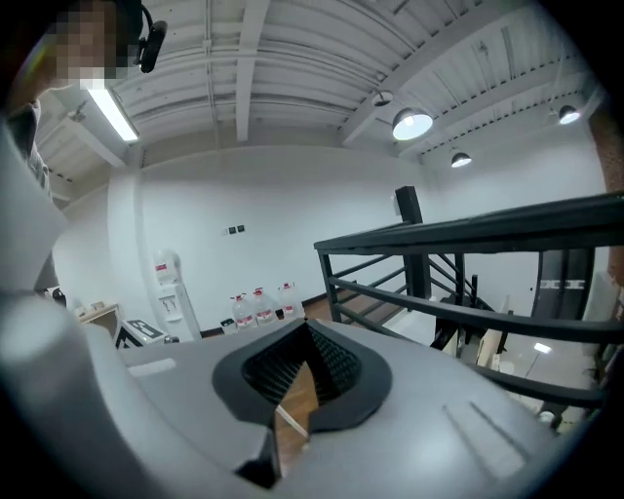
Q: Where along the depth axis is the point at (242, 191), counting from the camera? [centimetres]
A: About 198.0 centimetres.
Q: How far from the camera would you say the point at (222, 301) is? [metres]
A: About 1.857 metres.
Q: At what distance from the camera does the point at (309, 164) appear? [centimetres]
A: About 235.4 centimetres.
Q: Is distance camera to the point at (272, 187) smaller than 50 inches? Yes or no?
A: No.
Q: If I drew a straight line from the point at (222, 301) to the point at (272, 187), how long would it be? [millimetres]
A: About 1837 millimetres.
